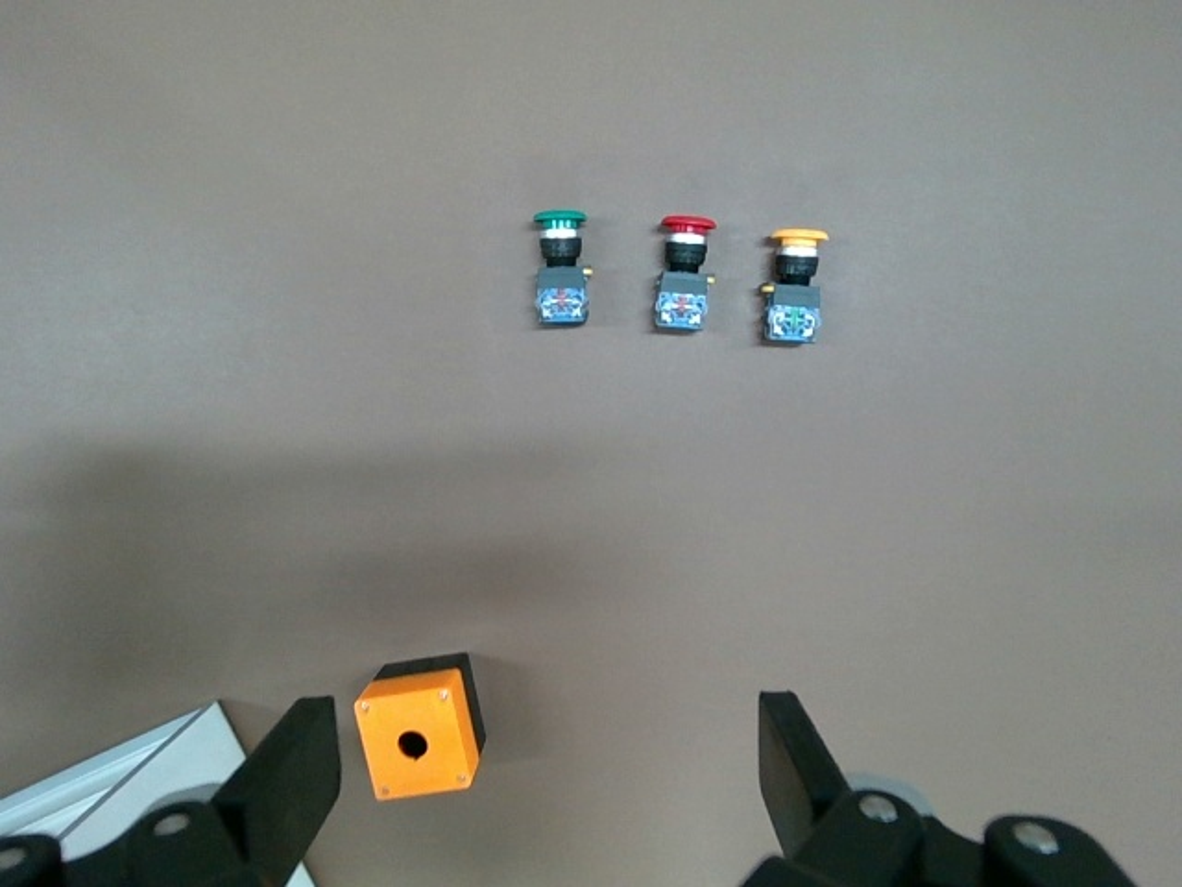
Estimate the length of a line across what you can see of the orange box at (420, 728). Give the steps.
True size: about 9.5 cm
Edge pixels: (410, 663), (431, 794)
Size in the image = sqrt((431 - 410)^2 + (794 - 663)^2) = 133 px
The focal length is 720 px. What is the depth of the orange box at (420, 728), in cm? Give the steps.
Depth = focal length * true size / size in the image = 720 * 9.5 / 133 = 51.4 cm
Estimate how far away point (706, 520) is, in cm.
54.3
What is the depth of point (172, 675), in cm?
57.6
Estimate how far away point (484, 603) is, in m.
0.56
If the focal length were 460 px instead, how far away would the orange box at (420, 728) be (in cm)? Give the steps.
Depth = focal length * true size / size in the image = 460 * 9.5 / 133 = 32.9 cm
